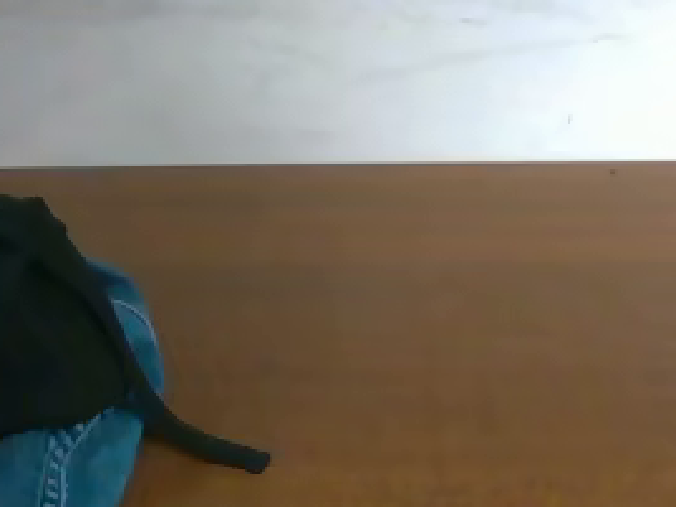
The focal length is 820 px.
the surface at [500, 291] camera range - 18.3 inches
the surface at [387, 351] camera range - 16.5 inches
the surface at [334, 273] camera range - 19.2 inches
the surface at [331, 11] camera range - 22.6 inches
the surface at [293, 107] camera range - 24.1 inches
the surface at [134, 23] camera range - 23.0 inches
